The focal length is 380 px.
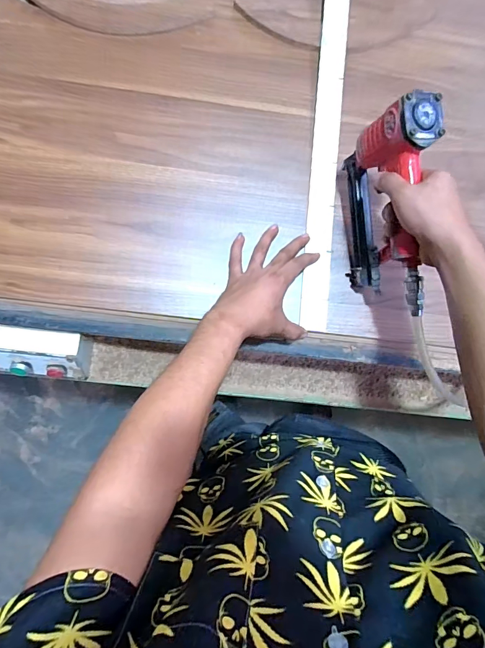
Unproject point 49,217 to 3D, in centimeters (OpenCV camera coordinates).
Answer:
(-29.5, -16.3, 57.5)

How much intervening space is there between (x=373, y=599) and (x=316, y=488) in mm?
116

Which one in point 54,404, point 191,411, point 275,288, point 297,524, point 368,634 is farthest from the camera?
point 54,404

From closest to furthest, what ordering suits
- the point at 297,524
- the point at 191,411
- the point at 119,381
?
the point at 297,524 → the point at 191,411 → the point at 119,381

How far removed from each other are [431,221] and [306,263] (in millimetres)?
202

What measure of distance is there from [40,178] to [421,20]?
680 millimetres

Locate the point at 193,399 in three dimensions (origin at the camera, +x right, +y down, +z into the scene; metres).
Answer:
(-0.052, 0.081, 0.409)

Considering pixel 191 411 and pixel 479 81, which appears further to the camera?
pixel 479 81

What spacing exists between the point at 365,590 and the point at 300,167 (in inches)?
21.63

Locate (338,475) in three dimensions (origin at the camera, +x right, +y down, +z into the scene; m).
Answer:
(0.106, 0.165, 0.417)

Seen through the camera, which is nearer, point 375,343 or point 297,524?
point 297,524

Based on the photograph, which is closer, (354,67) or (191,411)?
(191,411)

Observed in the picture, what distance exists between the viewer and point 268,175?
0.599 m

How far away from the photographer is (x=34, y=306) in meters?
0.585

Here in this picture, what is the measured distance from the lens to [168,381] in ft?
1.367

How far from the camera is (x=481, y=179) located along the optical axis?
2.031 ft

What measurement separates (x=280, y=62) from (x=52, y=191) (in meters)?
0.424

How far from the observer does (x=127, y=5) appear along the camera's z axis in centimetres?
59.7

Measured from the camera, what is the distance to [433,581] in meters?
0.277

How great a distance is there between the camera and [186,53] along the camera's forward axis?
59.9 cm

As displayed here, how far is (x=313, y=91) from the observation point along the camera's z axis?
1.970 ft

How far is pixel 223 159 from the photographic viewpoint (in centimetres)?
59.5

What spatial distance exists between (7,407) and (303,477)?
1.423 metres
